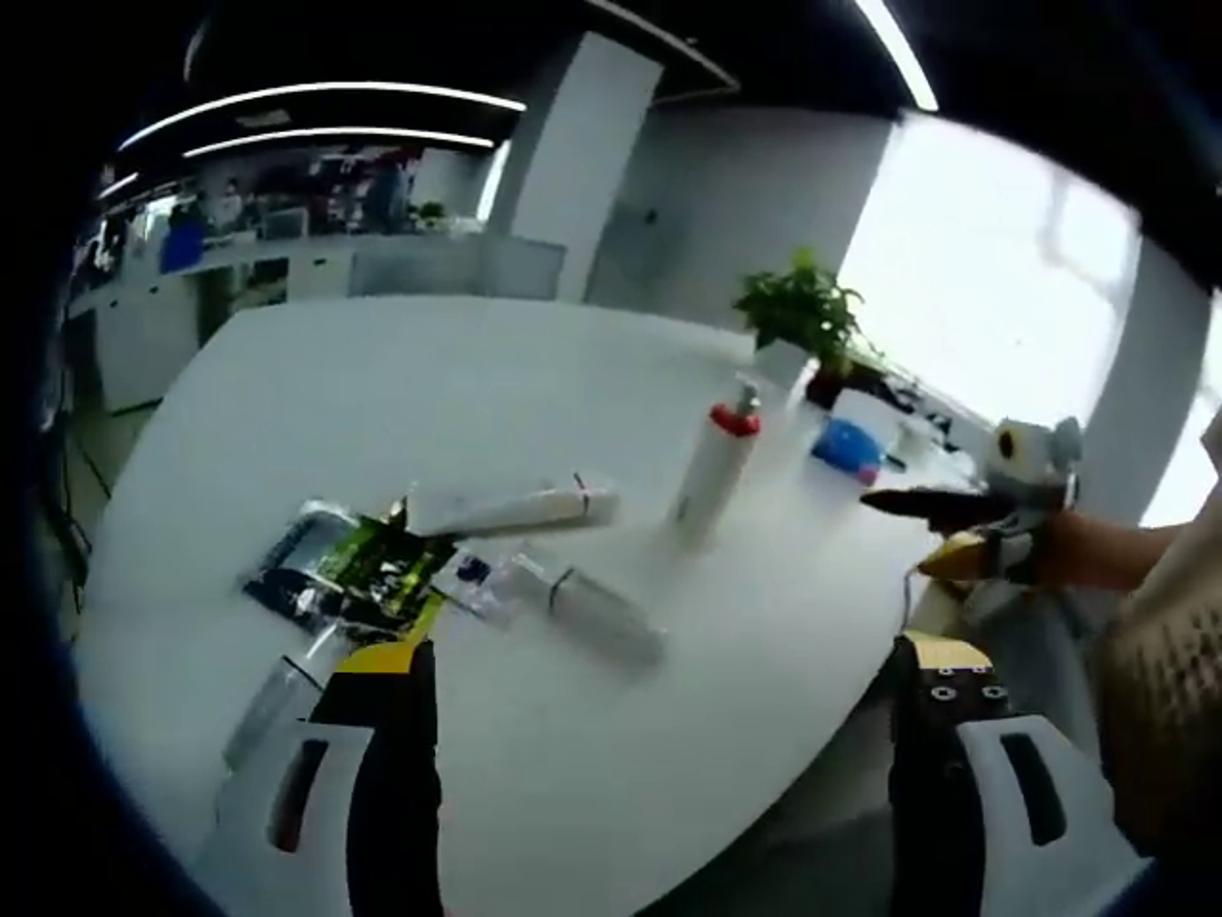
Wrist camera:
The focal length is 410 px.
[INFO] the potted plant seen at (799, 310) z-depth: 91.9 centimeters
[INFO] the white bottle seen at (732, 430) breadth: 4.2 centimeters
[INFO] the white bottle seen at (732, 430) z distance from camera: 31.9 centimeters
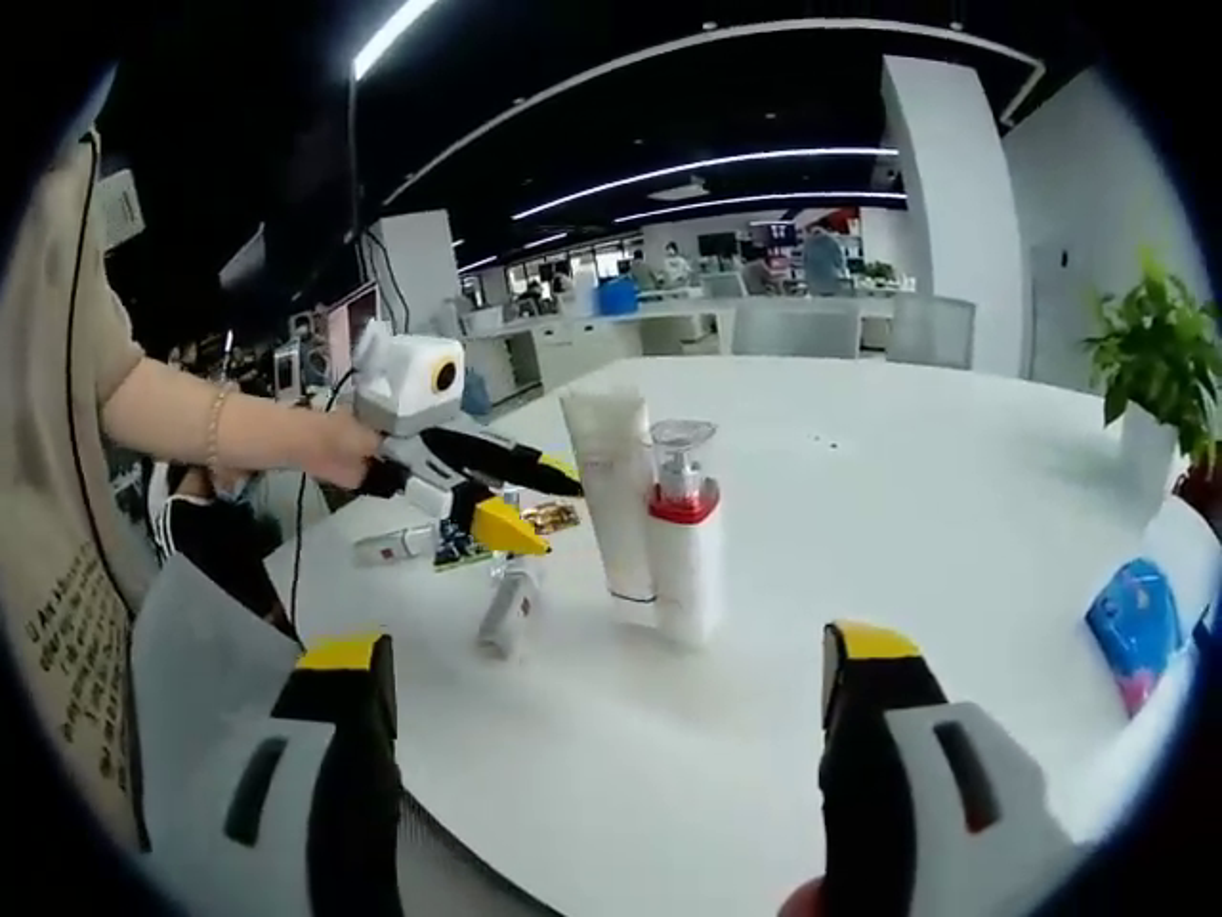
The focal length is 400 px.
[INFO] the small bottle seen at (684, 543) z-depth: 22.8 centimeters
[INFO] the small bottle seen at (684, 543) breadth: 4.5 centimeters
